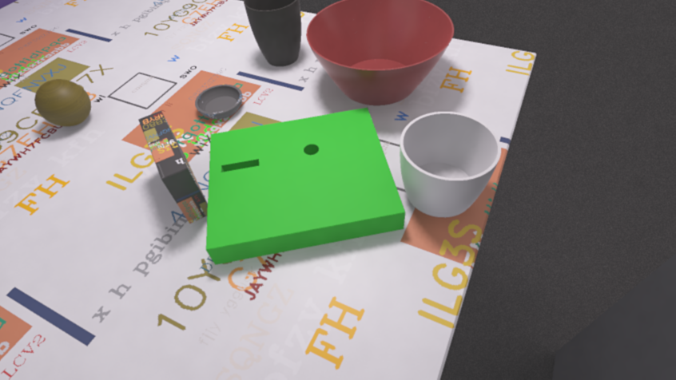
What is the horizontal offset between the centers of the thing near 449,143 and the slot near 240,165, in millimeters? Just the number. 199
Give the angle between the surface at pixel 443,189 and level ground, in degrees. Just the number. 87
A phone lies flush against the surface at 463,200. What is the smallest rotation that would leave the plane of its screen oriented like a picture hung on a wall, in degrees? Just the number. 9
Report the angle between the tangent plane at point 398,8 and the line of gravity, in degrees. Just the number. 22
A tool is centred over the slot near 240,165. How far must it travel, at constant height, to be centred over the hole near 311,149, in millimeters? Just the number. 73
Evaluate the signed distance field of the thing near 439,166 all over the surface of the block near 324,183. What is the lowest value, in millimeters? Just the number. 8
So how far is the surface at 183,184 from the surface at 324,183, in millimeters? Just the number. 127
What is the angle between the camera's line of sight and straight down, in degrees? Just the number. 39
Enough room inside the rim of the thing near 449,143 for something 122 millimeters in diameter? no
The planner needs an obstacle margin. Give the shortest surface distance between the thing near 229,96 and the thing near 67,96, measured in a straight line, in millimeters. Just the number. 129
